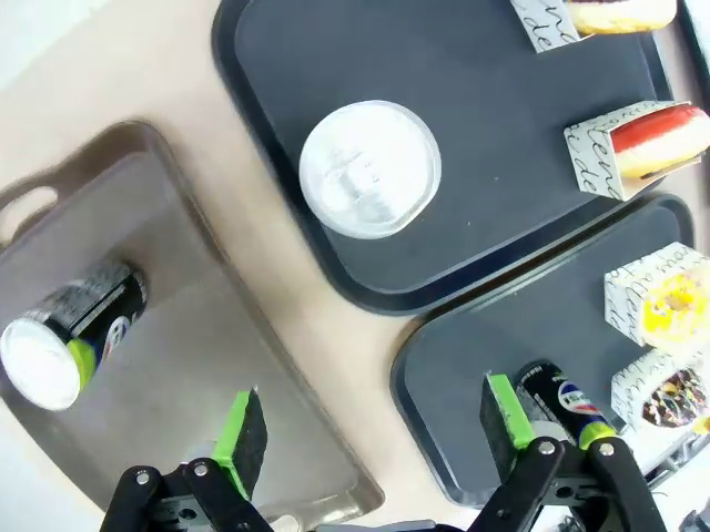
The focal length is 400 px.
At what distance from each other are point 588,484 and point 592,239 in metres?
0.268

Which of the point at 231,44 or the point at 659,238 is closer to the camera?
the point at 231,44

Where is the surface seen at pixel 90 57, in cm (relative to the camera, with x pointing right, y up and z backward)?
(-18.8, 15.3, -21.2)

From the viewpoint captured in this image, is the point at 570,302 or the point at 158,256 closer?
the point at 158,256

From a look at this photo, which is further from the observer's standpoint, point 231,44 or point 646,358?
point 646,358

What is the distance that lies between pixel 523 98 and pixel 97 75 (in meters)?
0.306

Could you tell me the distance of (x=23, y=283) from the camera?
252 mm

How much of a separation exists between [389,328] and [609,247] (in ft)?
0.684

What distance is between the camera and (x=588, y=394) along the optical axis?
364mm

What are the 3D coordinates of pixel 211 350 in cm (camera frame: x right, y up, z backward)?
(-10.9, -6.0, -29.0)

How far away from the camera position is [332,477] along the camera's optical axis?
13.69 inches

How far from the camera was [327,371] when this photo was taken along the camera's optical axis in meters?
0.312

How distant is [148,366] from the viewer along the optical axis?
28.8cm

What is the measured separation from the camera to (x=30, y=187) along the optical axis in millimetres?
211

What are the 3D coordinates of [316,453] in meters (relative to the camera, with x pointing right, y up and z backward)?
(-0.034, -0.164, -0.335)

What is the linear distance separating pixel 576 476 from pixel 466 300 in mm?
222

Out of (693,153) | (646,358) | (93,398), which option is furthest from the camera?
(646,358)

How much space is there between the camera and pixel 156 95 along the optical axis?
23.0 cm

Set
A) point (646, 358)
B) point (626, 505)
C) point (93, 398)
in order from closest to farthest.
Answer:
point (626, 505) < point (93, 398) < point (646, 358)

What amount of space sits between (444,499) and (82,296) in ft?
1.309

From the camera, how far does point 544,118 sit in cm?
26.2

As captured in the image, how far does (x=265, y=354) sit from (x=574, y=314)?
0.878ft

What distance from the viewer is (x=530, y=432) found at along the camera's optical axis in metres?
0.105
